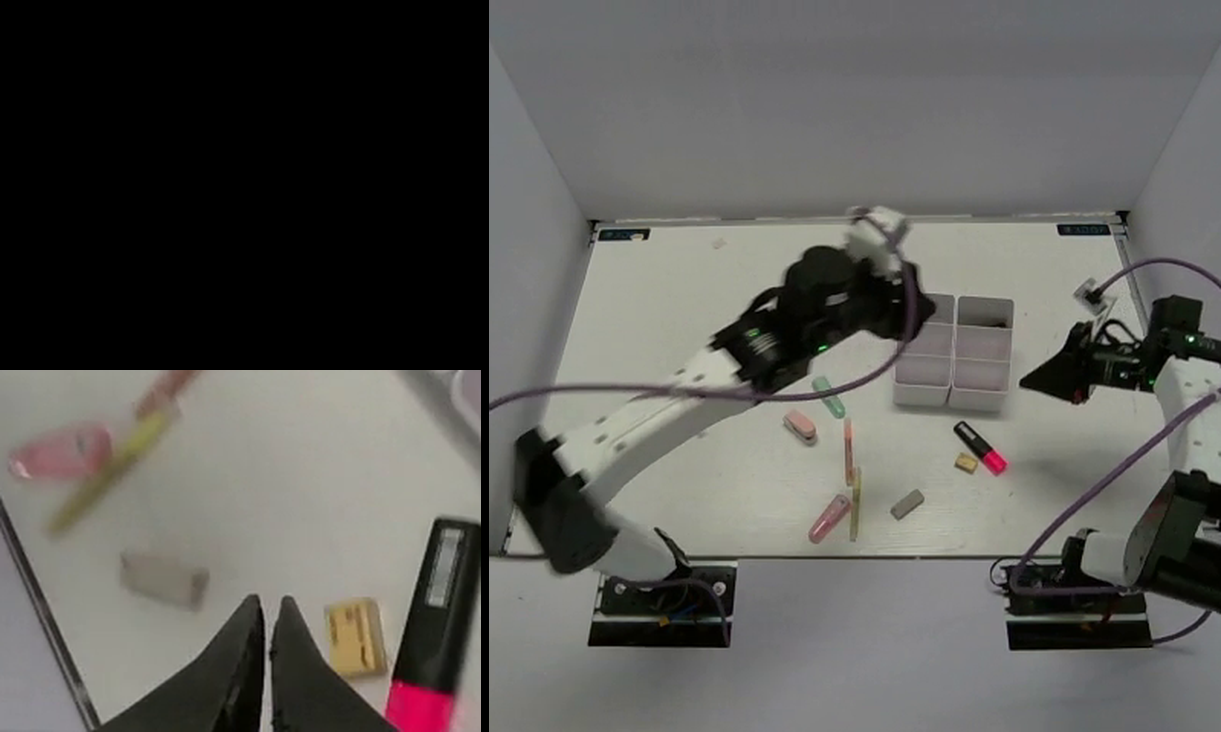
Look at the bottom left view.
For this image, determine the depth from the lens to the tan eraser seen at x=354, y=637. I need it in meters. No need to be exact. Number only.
0.33
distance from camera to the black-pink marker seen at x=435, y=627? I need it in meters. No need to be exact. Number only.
0.30
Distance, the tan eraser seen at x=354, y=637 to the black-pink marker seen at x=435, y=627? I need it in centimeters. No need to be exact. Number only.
4
